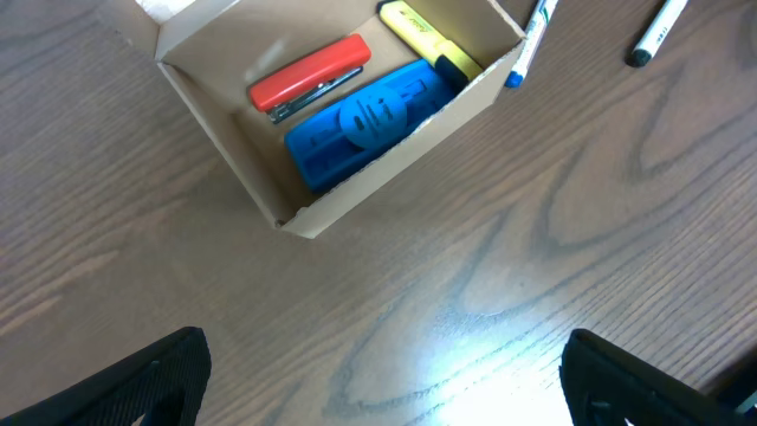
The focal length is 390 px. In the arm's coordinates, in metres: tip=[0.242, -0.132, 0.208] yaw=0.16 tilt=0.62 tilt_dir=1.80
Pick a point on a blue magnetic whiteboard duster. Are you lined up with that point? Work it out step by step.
Blue magnetic whiteboard duster: pixel (345, 136)
Going straight down, the gripper lands at: (392, 299)
Offset right in the image ~ -0.036 m
Offset up in the image ~ 0.126 m
Image right, in the arm's axes = (cos(yaw), sin(yaw)) = (cos(0.16), sin(0.16)) = (0.987, 0.159)
Image up, in the arm's axes = (-sin(yaw), cos(yaw)) = (-0.159, 0.987)
Move = offset right * image right + offset up * image up = -0.036 * (0.987, 0.159) + 0.126 * (-0.159, 0.987) = (-0.056, 0.119) m
Target = tip + move = (0.242, -0.132) + (-0.056, 0.119) = (0.186, -0.013) m
Distance to move = sqrt((-0.056)**2 + 0.119**2) = 0.132 m
Lined up (within 0.02 m)? 0.132 >= 0.02, so no
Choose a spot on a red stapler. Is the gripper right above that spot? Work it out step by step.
Red stapler: pixel (311, 77)
Going straight down, the gripper lands at: (392, 299)
Offset right in the image ~ -0.064 m
Offset up in the image ~ 0.173 m
Image right, in the arm's axes = (cos(yaw), sin(yaw)) = (cos(0.16), sin(0.16)) = (0.987, 0.159)
Image up, in the arm's axes = (-sin(yaw), cos(yaw)) = (-0.159, 0.987)
Move = offset right * image right + offset up * image up = -0.064 * (0.987, 0.159) + 0.173 * (-0.159, 0.987) = (-0.091, 0.161) m
Target = tip + move = (0.242, -0.132) + (-0.091, 0.161) = (0.151, 0.029) m
Distance to move = sqrt((-0.091)**2 + 0.161**2) = 0.185 m
Lined up (within 0.02 m)? 0.185 >= 0.02, so no
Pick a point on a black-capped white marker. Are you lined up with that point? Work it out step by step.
Black-capped white marker: pixel (655, 34)
Going straight down, the gripper lands at: (392, 299)
Offset right in the image ~ 0.216 m
Offset up in the image ~ 0.216 m
Image right, in the arm's axes = (cos(yaw), sin(yaw)) = (cos(0.16), sin(0.16)) = (0.987, 0.159)
Image up, in the arm's axes = (-sin(yaw), cos(yaw)) = (-0.159, 0.987)
Move = offset right * image right + offset up * image up = 0.216 * (0.987, 0.159) + 0.216 * (-0.159, 0.987) = (0.179, 0.248) m
Target = tip + move = (0.242, -0.132) + (0.179, 0.248) = (0.421, 0.116) m
Distance to move = sqrt(0.179**2 + 0.248**2) = 0.306 m
Lined up (within 0.02 m)? 0.306 >= 0.02, so no
